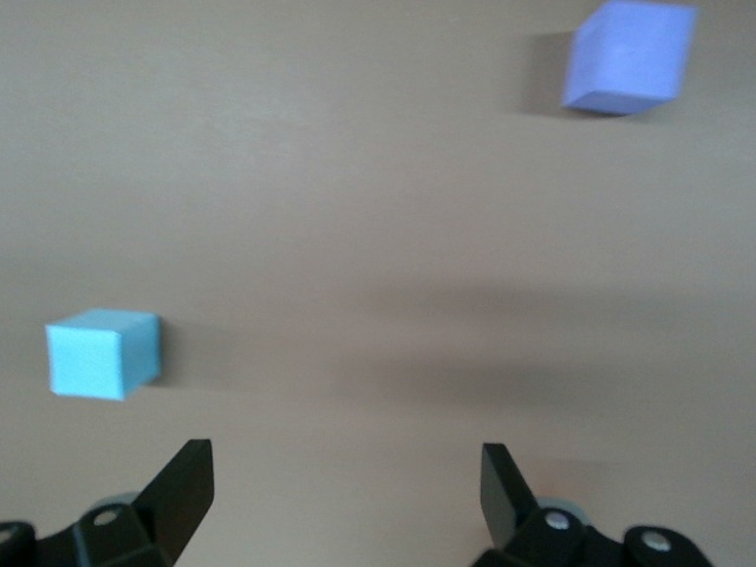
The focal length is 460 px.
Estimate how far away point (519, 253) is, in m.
0.409
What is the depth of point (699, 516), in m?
0.453
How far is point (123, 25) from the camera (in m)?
0.382
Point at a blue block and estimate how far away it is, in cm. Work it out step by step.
Pixel: (631, 47)
Edge pixels: (571, 46), (684, 66)
Span in pixels = sqrt((684 - 571)^2 + (66 - 46)^2) = 115 px
Actual span ≈ 8.4 cm
Depth = focal length * actual span / span in pixels = 460 * 8.4 / 115 = 33.6 cm
